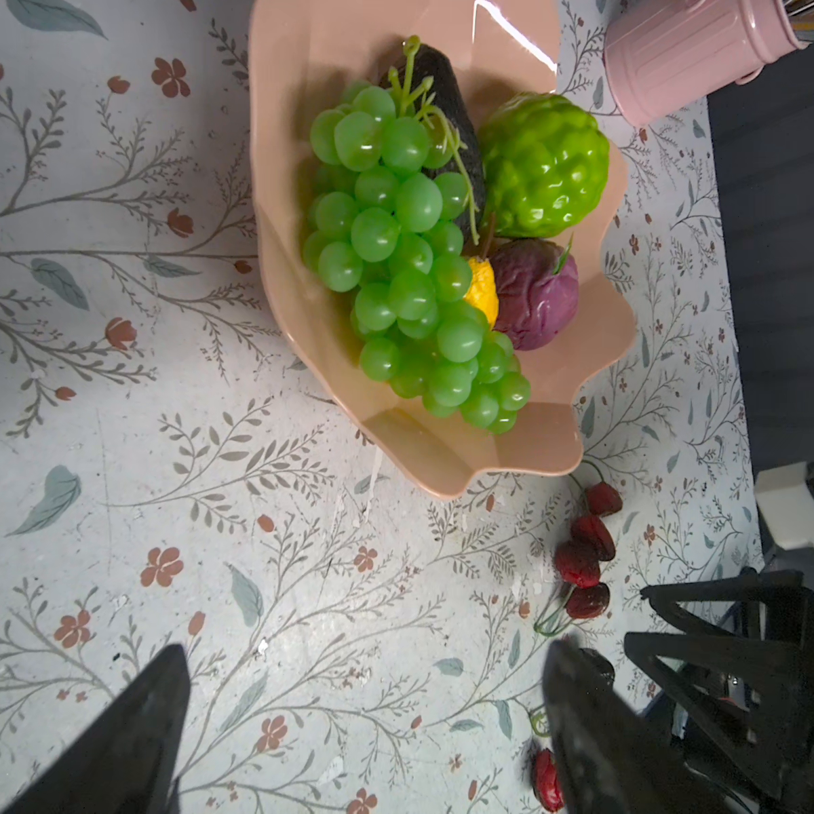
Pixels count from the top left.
Printing this photo line by line beginning at the top, would the bumpy green ball start printing later than the purple fruit at (536, 286)?
(A) no
(B) yes
(A) no

Should the operator aim the camera further right or left to push the purple fruit at (536, 286) out of the frame sooner?
(A) right
(B) left
(B) left

Which way should the wrist camera pan, left or right, to bring the purple fruit at (536, 286) to the middle of the image?
(A) right
(B) left
(A) right

Which half, top or bottom, does the bumpy green ball occupy after the frame is given a three-quarter turn anticlockwise?
(A) bottom
(B) top
(A) bottom

